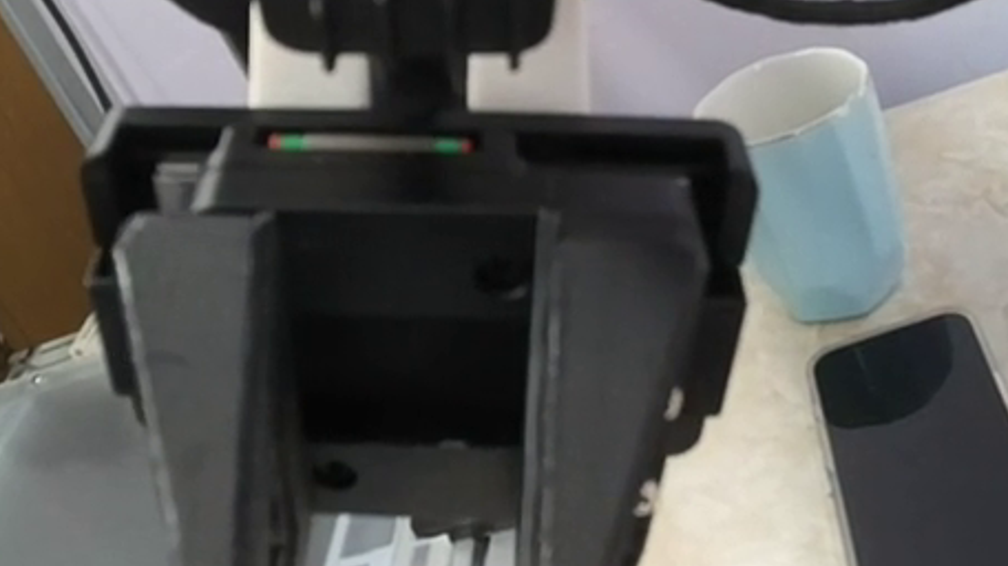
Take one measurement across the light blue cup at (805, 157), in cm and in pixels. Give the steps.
True size ≈ 12.8 cm
Edges: (770, 59), (862, 315)
Apparent size = √((862 - 770)² + (315 - 59)²) = 272 px
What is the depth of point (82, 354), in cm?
89.8
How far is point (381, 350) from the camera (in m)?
0.17
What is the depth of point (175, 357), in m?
0.14
